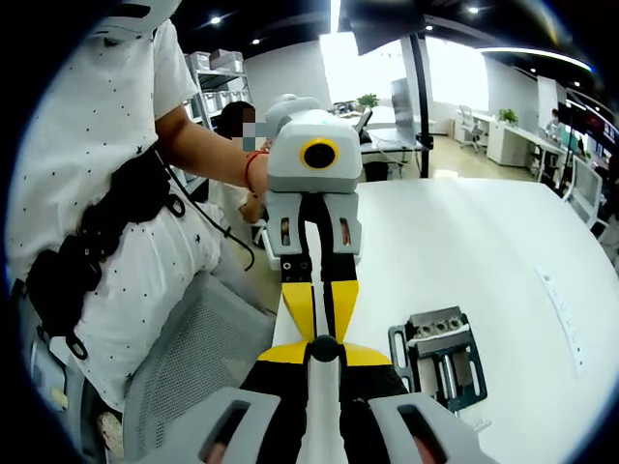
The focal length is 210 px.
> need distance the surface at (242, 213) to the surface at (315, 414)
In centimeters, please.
Approximately 88.9cm.
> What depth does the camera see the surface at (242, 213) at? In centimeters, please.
Around 92.5cm.
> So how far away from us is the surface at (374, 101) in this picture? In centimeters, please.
The surface at (374, 101) sits about 240.0cm away.
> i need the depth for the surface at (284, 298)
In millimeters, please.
136mm from the camera.
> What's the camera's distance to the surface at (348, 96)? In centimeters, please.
The surface at (348, 96) sits about 325.2cm away.
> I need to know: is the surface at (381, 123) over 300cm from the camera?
No
